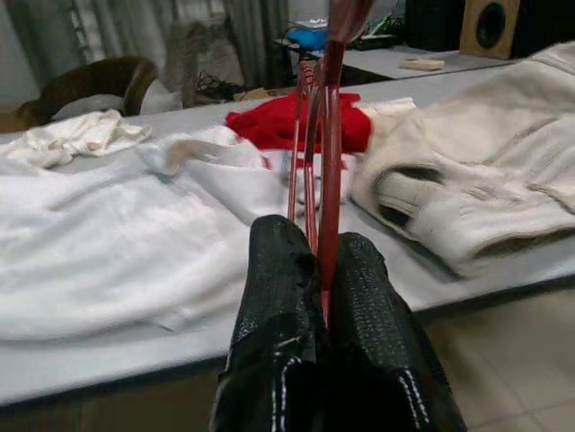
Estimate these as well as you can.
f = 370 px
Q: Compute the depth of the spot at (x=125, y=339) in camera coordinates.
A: Somewhere near 23.5 cm.
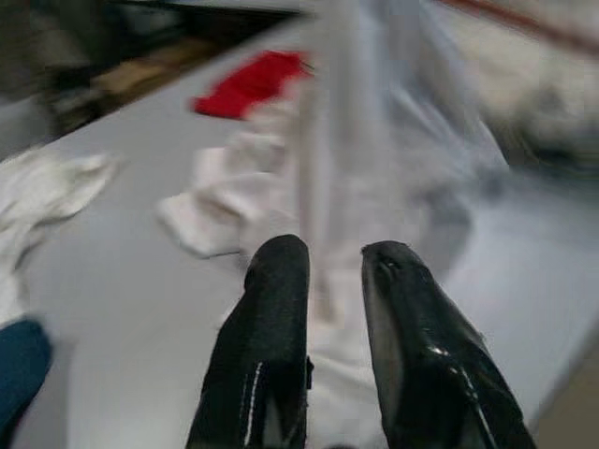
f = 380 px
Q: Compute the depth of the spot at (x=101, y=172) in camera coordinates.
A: Somewhere near 45.9 cm.
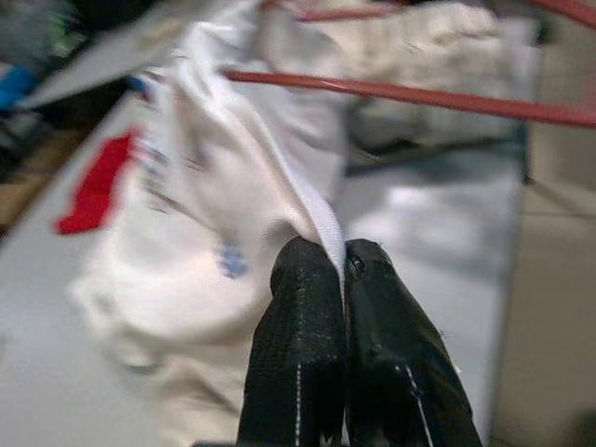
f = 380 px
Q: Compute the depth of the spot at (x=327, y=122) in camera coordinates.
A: Somewhere near 26.3 cm.
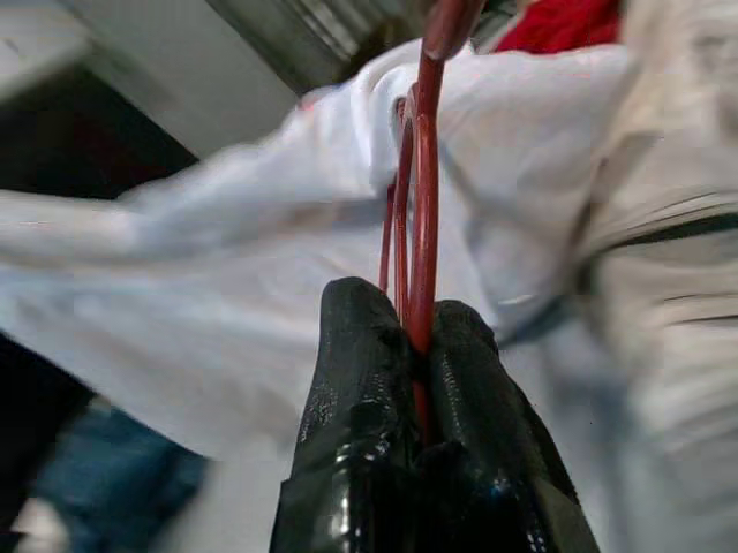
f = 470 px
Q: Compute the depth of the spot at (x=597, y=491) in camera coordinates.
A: Somewhere near 17.4 cm.
